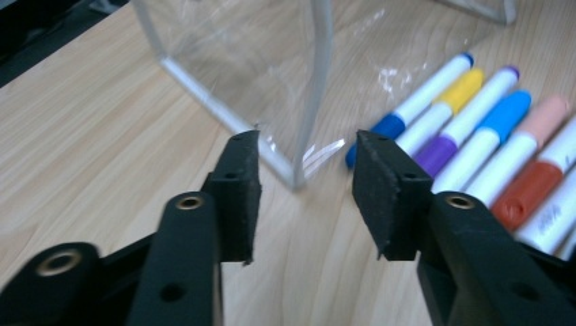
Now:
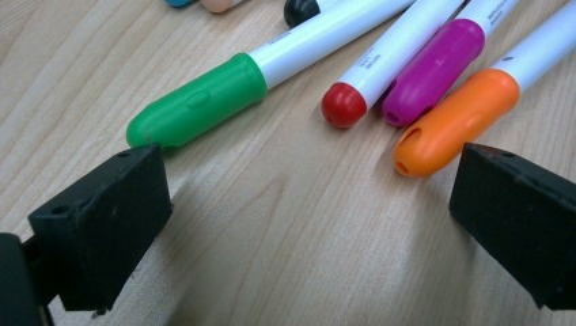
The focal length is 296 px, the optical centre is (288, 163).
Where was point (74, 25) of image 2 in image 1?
[324, 257]
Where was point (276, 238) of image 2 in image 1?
out of view
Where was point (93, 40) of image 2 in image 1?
[343, 272]
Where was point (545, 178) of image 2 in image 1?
on the gripper
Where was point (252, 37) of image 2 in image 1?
hidden
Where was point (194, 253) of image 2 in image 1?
out of view
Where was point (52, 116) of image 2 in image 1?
out of view
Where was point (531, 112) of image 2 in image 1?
out of view
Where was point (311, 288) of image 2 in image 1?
out of view
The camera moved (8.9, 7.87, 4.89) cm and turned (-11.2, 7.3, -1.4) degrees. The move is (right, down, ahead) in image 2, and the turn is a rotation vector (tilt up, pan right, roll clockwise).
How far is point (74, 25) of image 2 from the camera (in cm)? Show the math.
Match in image 1: (324, 257)
Lens distortion: small
Corrected for the turn = (324, 257) rotated by (11.2, -7.3, 1.4) degrees = (284, 196)
Disparity in x = 284 - 74 = 210 px
Pixels from centre = 284 - 288 = -4 px
Depth = (focal length · move right - pixels from centre · move ahead) / disparity = (296 · 8.9 - (-4) · 4.89) / 210 = (2634.4 - (-19.56)) / 210 = 2653.96 / 210 = 12.6 cm
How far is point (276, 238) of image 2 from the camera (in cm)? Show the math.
Match in image 1: out of view, so can't triangulate
Estimated depth ≈ 9.2 cm
